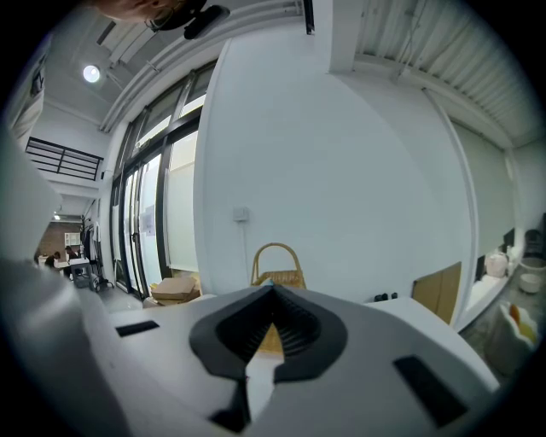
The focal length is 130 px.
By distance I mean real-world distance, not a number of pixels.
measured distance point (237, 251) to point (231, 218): 20 centimeters
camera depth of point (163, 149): 132 centimeters
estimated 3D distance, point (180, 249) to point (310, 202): 145 centimeters
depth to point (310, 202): 68 centimeters
